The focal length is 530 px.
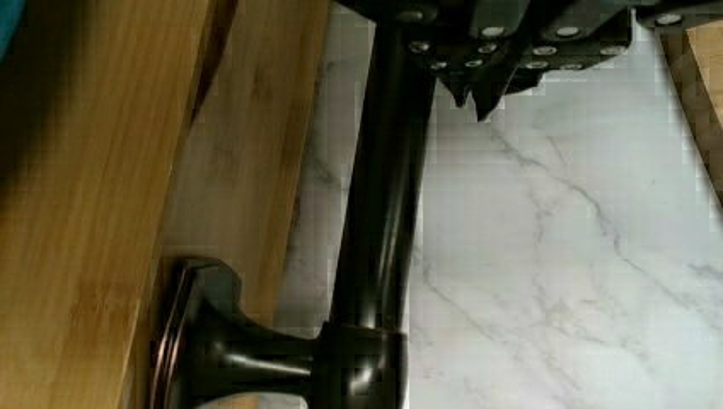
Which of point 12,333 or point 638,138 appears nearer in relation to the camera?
point 12,333

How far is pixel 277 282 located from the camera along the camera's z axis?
0.227 meters

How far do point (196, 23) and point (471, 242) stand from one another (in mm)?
156

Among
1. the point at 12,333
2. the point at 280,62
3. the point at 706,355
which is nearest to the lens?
the point at 12,333

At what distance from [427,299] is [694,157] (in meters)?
0.139

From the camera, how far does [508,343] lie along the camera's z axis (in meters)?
0.226

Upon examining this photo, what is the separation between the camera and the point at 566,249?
23.4 centimetres

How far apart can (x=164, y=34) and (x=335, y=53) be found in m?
0.148

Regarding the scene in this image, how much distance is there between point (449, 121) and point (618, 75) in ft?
0.272

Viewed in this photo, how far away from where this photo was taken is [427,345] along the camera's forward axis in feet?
0.744

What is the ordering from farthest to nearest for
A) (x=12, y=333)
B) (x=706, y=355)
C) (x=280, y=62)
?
(x=706, y=355), (x=280, y=62), (x=12, y=333)

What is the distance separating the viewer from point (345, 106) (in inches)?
10.01

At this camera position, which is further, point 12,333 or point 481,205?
point 481,205

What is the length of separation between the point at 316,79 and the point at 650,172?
161 millimetres

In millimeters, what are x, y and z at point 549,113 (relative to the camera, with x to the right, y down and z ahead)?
(85, -40, 248)

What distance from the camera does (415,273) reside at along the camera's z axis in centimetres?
23.4

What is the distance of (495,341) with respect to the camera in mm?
226

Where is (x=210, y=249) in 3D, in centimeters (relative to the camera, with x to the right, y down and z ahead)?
(-4.4, 1.4, 14.5)

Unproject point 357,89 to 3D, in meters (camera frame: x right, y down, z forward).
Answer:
(-0.006, -0.053, 0.256)

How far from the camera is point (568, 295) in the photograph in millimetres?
229

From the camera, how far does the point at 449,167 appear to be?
0.801 ft

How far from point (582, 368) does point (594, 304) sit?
2.8 centimetres
